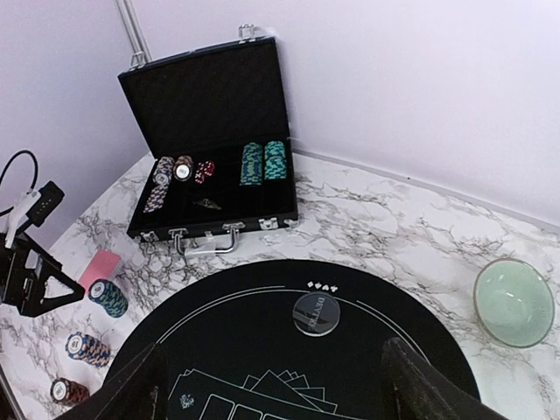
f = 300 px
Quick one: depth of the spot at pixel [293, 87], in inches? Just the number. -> 20.9
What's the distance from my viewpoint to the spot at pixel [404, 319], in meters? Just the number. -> 0.340
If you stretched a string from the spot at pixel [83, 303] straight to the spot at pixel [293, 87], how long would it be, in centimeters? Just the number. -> 54.3
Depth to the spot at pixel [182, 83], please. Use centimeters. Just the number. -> 50.9
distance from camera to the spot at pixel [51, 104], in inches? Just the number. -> 20.1
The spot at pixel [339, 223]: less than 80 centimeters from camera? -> Yep
